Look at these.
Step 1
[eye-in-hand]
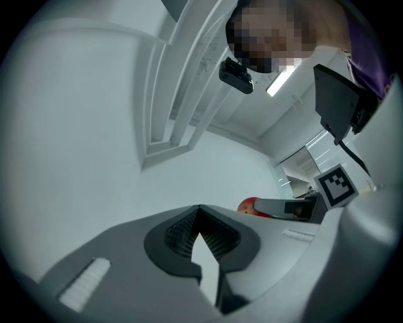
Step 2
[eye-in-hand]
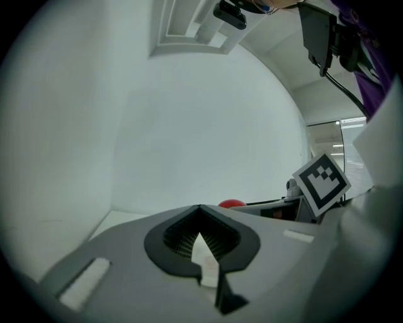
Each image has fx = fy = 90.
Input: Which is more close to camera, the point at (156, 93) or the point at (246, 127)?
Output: point at (156, 93)
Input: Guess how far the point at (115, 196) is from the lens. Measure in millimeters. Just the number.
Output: 320
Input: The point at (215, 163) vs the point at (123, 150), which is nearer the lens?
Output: point at (123, 150)
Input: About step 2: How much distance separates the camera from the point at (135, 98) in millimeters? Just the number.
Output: 338
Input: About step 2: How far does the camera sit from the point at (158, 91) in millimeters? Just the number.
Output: 376
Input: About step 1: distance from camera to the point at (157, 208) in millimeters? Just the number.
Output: 689
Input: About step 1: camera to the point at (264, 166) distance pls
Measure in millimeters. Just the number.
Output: 1818
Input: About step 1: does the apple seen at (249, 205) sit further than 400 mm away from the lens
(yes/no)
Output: no
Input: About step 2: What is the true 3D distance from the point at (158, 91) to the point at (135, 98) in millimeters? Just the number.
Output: 111
